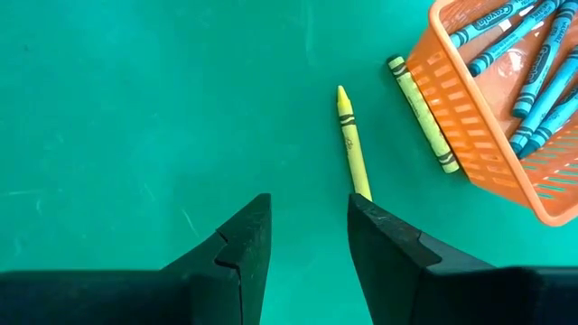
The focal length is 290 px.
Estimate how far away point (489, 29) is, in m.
0.18
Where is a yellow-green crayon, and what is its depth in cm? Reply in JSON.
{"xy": [396, 62], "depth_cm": 17.4}
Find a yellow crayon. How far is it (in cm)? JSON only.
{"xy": [344, 104], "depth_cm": 17.2}
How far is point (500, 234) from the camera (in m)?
0.18
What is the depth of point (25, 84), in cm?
16.6
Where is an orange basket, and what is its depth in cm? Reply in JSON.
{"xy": [470, 102], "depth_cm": 13.3}
